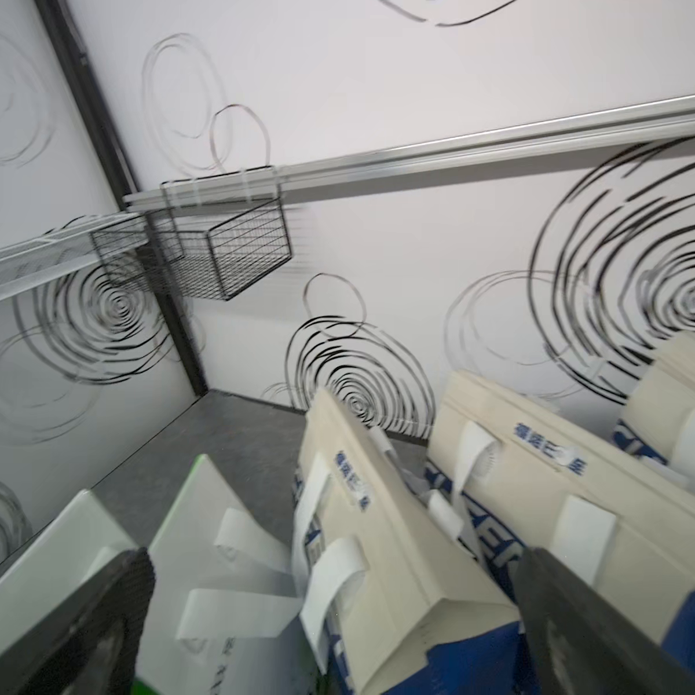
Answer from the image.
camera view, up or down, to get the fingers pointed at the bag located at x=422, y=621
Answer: down
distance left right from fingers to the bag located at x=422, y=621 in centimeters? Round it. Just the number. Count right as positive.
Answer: 4
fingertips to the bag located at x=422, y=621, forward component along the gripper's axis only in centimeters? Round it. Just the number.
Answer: 6
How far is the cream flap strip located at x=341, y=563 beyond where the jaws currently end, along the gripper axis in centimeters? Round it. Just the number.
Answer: 10
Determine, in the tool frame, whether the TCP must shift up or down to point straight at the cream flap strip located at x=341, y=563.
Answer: down
